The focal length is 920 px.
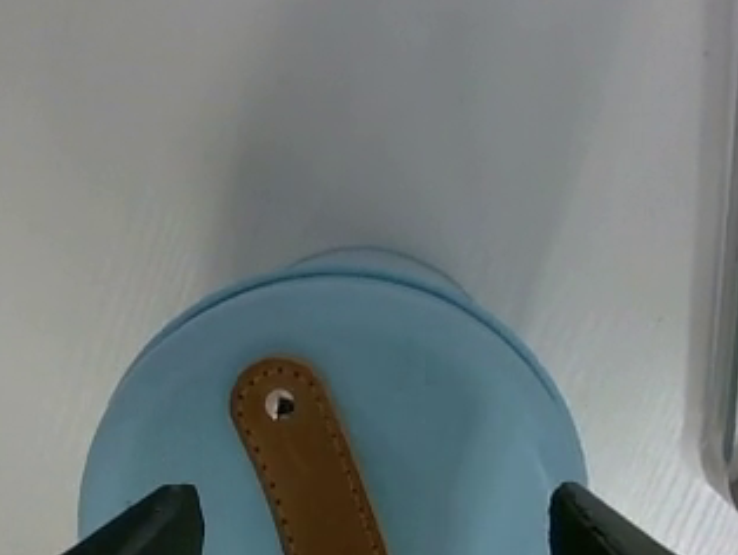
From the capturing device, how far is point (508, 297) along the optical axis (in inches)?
13.31

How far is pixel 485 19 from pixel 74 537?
247mm

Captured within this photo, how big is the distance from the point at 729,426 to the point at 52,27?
0.285 metres

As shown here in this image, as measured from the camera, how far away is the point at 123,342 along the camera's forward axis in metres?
0.344

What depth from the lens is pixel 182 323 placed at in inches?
7.37

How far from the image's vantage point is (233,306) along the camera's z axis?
182mm

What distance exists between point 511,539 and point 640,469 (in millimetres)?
177

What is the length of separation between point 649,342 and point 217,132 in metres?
0.175

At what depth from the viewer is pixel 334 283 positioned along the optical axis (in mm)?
180

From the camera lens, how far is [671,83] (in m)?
0.330

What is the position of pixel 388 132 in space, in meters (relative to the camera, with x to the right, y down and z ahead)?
(0.007, -0.051, 0.335)

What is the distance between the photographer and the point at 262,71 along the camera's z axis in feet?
1.099

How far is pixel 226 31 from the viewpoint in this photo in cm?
33.4

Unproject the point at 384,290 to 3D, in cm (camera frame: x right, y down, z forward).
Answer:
(0.3, 0.3, 17.9)

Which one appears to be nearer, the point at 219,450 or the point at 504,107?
the point at 219,450

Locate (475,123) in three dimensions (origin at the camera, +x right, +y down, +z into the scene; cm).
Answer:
(3.8, -5.4, 33.4)

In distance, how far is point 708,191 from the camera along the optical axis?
1.091 feet

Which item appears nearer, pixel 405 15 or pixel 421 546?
pixel 421 546

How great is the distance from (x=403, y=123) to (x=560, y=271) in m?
0.078

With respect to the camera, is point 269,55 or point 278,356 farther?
point 269,55

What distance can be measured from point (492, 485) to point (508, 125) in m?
0.181
